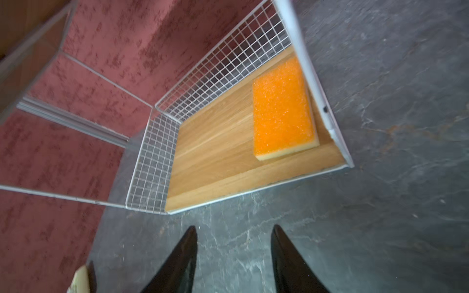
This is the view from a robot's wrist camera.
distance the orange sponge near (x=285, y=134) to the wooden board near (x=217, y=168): 119 mm
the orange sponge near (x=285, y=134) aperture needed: 67 mm
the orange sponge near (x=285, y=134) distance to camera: 176 mm
